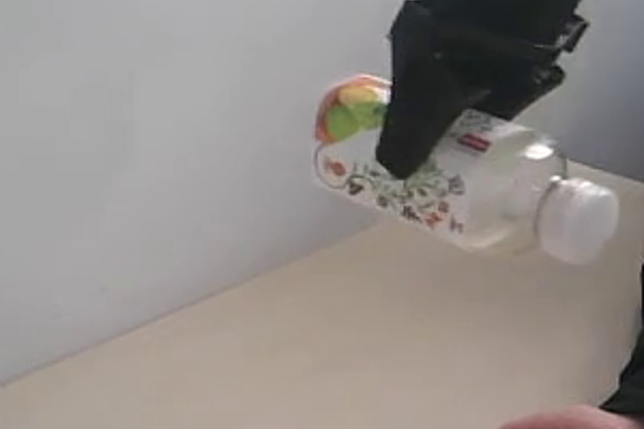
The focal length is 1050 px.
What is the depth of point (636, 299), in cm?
83.9
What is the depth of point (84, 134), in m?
0.72
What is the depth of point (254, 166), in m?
0.84
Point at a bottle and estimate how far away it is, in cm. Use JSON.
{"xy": [494, 191], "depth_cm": 42.0}
